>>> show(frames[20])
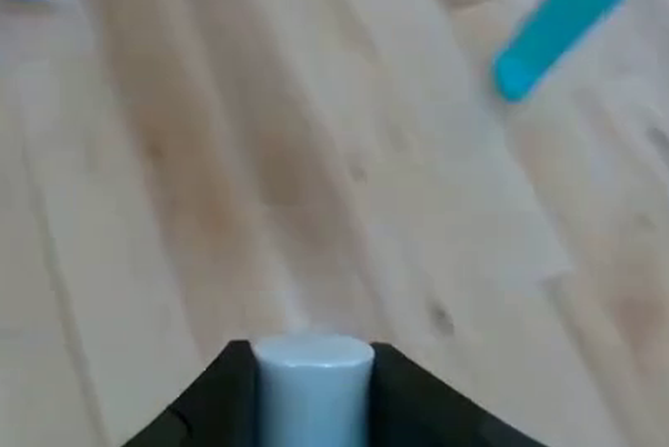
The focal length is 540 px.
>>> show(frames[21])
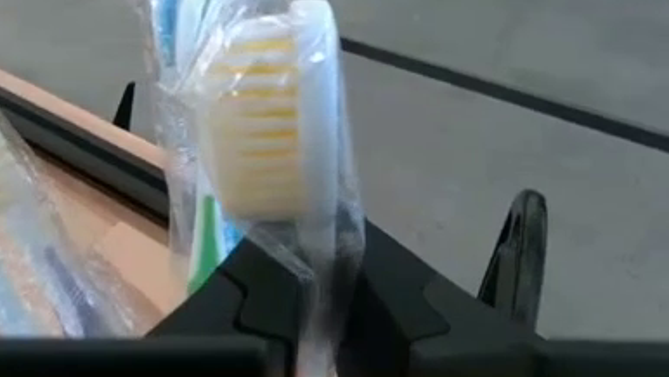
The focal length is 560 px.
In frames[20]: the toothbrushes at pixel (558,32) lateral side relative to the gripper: right
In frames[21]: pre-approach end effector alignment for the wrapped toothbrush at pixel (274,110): left: 0 in and up: 1 in
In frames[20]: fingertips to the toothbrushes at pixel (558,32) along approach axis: 6 in
